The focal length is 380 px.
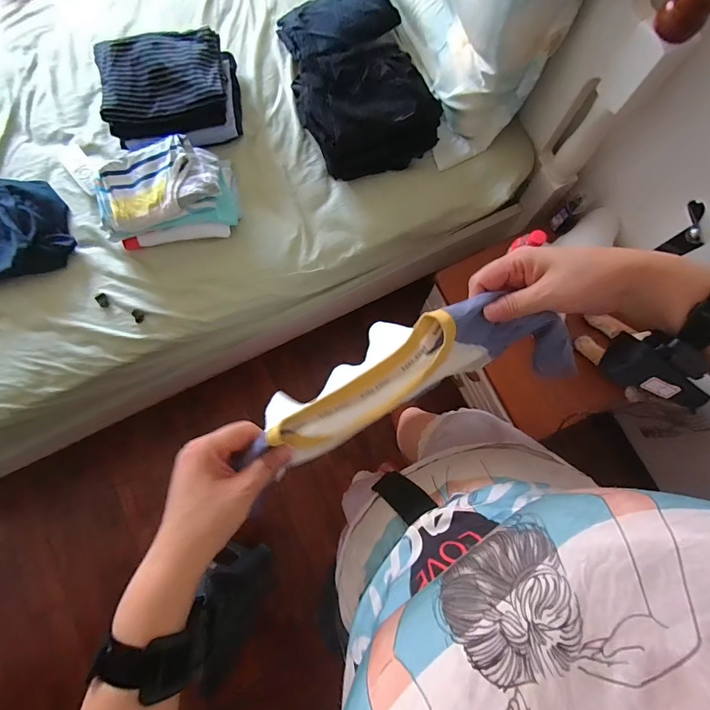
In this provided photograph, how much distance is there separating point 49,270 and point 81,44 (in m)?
0.55

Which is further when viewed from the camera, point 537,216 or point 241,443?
point 537,216

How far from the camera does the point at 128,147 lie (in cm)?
82.3

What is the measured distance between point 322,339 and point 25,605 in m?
1.24

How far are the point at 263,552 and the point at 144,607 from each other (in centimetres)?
100.4

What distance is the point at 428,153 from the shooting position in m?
0.83

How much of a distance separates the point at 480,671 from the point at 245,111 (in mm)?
1015

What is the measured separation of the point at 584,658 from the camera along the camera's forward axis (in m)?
0.16

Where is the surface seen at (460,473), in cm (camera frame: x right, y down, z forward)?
(10.1, 11.3, 36.5)

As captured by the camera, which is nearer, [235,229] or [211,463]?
[211,463]

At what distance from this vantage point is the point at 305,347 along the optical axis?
124.2cm

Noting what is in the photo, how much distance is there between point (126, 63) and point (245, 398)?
2.974ft

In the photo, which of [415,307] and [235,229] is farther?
[415,307]

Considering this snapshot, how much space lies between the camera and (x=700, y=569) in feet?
0.53

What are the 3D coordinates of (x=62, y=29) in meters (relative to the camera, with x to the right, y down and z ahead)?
(-0.675, -0.751, 0.879)

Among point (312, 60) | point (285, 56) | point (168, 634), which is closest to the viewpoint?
point (168, 634)

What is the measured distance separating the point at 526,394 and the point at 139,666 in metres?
0.79

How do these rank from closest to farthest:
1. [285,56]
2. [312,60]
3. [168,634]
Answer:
[168,634]
[312,60]
[285,56]

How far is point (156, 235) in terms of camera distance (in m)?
0.79

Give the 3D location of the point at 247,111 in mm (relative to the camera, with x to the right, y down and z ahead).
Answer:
(-241, -547, 854)

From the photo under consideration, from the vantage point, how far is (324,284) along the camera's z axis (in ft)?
3.00

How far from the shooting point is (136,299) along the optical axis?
2.609ft

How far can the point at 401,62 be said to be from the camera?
0.76m
